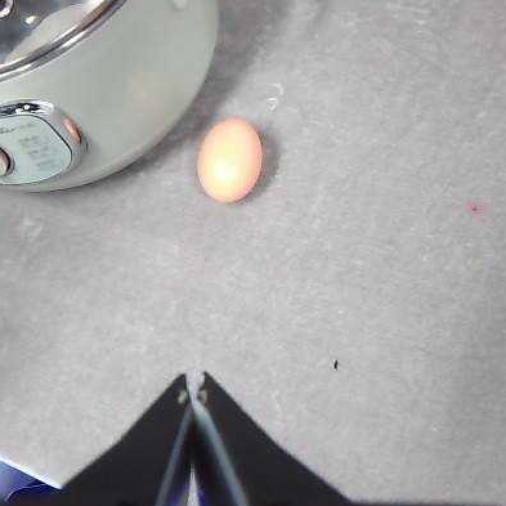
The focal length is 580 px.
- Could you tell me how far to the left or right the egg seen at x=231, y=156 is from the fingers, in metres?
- Seen from the wrist camera, the egg seen at x=231, y=156 is offset from the fingertips by 0.025 metres to the right.
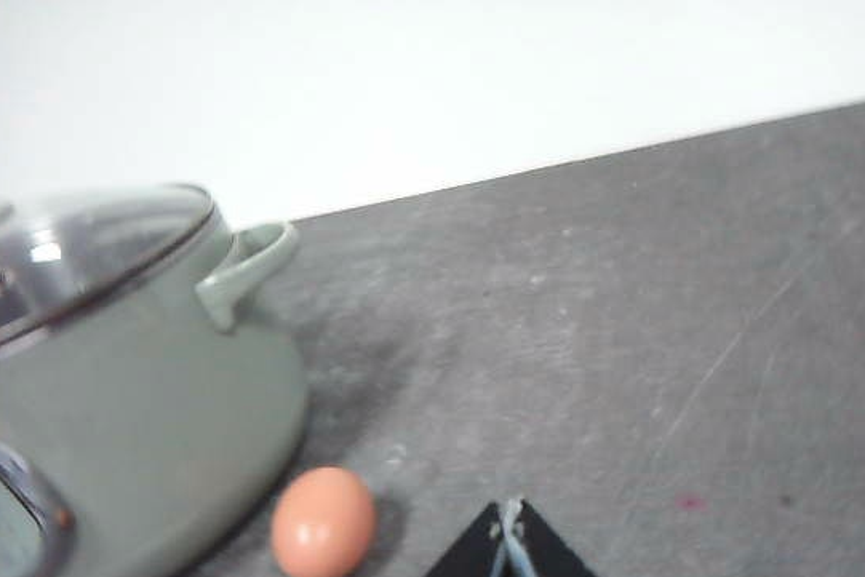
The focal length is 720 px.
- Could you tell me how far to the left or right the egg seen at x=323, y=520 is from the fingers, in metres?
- Seen from the wrist camera, the egg seen at x=323, y=520 is offset from the fingertips by 0.077 metres to the left.
